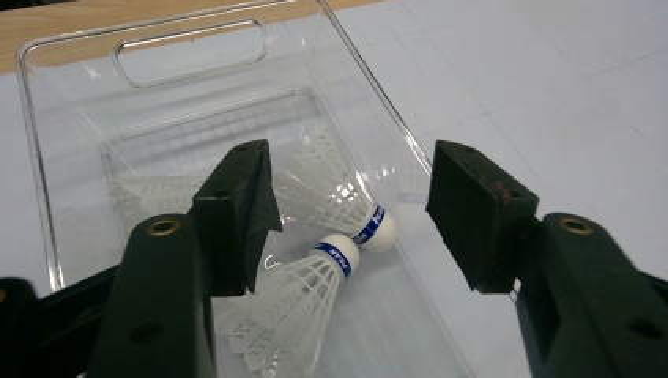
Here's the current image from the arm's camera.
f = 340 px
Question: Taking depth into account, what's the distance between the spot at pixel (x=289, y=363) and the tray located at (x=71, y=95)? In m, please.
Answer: 0.24

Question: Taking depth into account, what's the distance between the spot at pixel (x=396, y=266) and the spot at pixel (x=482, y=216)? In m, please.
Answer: 0.13

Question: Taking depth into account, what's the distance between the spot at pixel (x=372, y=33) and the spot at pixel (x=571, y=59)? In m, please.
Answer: 0.20

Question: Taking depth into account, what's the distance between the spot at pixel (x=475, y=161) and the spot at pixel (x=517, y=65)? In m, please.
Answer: 0.27

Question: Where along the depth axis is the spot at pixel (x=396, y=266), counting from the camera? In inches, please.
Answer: 8

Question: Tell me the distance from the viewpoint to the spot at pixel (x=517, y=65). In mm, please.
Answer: 315

